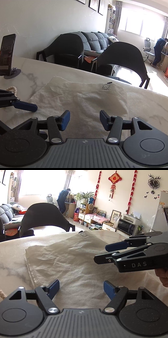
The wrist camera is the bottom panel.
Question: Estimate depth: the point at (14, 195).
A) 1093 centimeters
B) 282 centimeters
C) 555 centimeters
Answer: B

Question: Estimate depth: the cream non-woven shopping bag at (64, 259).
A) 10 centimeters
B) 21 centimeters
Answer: B

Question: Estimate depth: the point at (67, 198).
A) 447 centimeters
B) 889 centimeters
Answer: A

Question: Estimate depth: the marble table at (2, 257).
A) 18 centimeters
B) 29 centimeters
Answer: A

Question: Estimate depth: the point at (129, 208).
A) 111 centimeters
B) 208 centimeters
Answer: B

